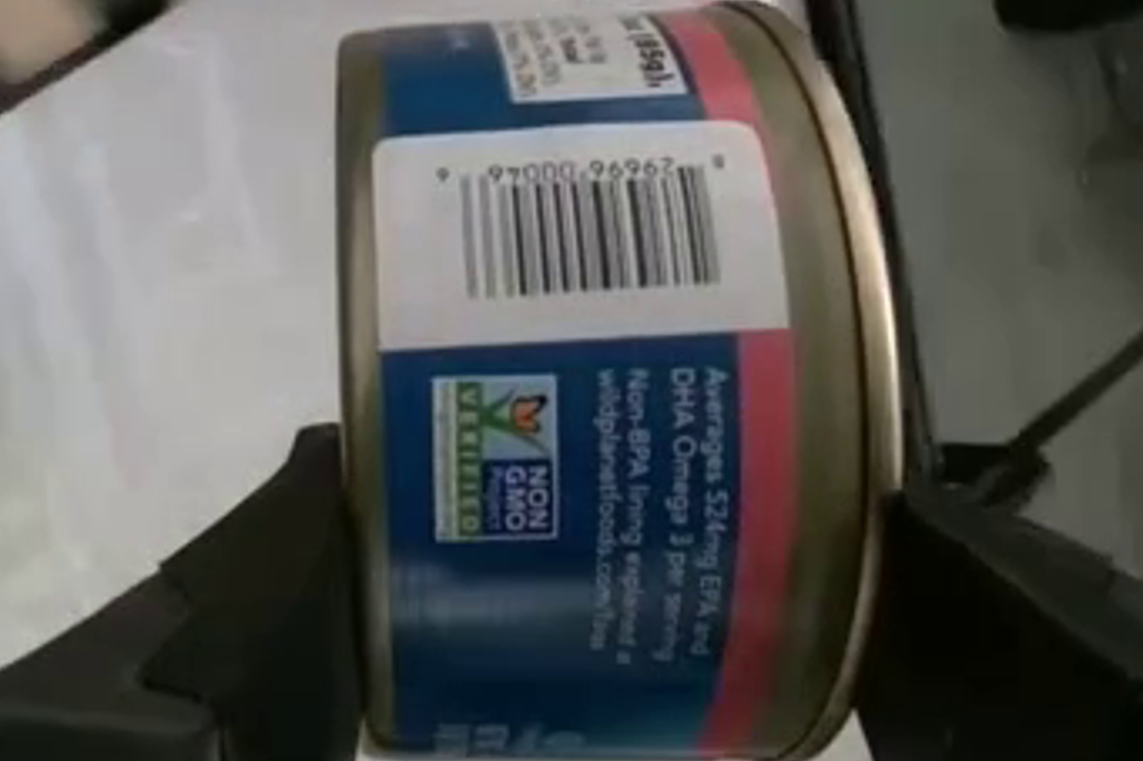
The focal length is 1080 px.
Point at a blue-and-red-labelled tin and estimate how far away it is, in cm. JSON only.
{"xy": [621, 367], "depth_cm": 8.7}
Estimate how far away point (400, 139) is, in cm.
9.4
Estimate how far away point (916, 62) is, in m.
2.059
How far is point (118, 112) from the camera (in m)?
0.305
